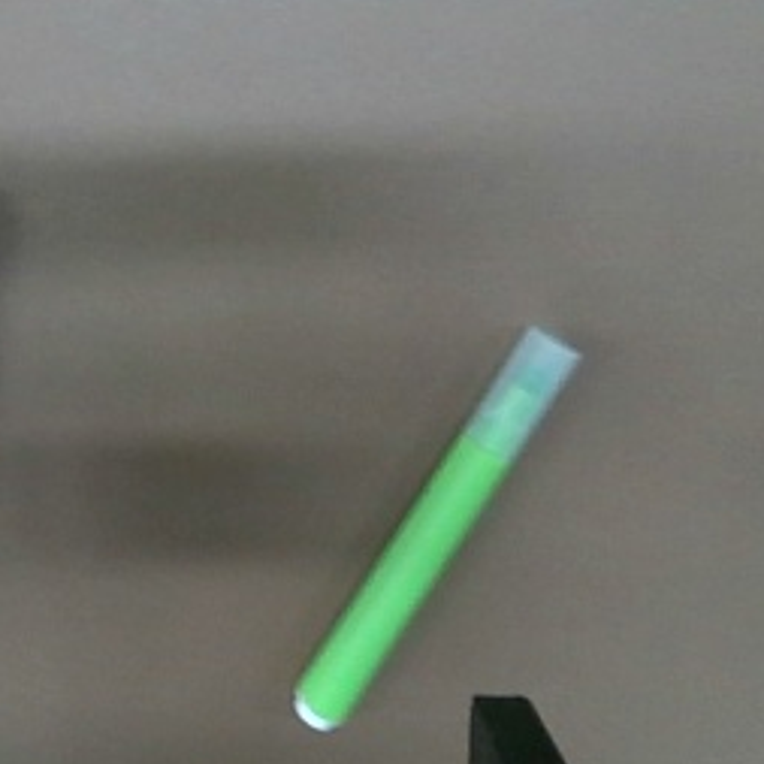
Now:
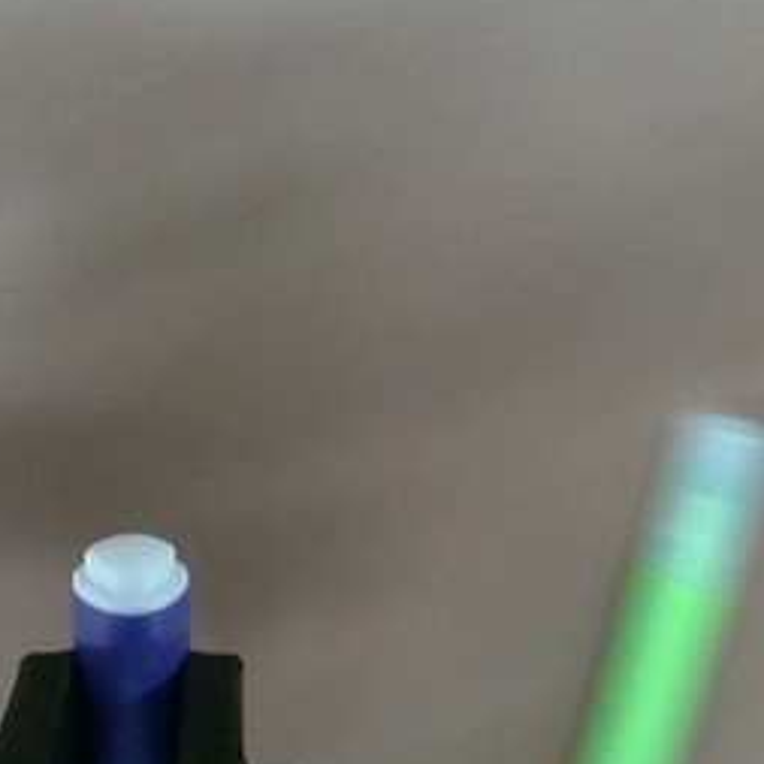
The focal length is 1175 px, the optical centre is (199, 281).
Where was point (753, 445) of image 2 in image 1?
[555, 353]
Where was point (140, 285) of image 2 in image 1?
[174, 66]
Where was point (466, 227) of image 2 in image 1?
[414, 113]
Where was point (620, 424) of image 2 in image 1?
[477, 305]
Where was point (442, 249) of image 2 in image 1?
[392, 122]
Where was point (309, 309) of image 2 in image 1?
[285, 130]
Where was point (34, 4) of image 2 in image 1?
out of view
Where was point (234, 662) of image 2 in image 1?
on the gripper
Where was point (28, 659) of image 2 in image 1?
on the gripper
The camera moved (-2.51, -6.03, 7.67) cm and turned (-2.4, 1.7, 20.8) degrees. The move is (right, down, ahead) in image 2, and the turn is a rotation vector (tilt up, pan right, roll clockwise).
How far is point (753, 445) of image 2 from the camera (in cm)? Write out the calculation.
In image 1: (555, 353)
Lens distortion: small
Corrected for the turn = (555, 353) rotated by (2.4, -1.7, -20.8) degrees = (512, 181)
Parallax in y = 181 - 445 = -264 px
Pixels from centre = 181 - 281 = -100 px
Depth = (focal length * move down - pixels from centre * move ahead) / parallax = (1175 * (-6.03) - (-100) * 7.67) / (-264) = (-7085.25 - (-767)) / (-264) = -6318.25 / (-264) = 23.9 cm
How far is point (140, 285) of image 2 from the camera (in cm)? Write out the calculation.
In image 1: (174, 66)
Lens distortion: small
Corrected for the turn = (174, 66) rotated by (2.4, -1.7, -20.8) degrees = (55, 45)
Parallax in y = 45 - 285 = -240 px
Pixels from centre = 45 - 281 = -236 px
Depth = (focal length * move down - pixels from centre * move ahead) / parallax = (1175 * (-6.03) - (-236) * 7.67) / (-240) = (-7085.25 - (-1810.12)) / (-240) = -5275.13 / (-240) = 22.0 cm
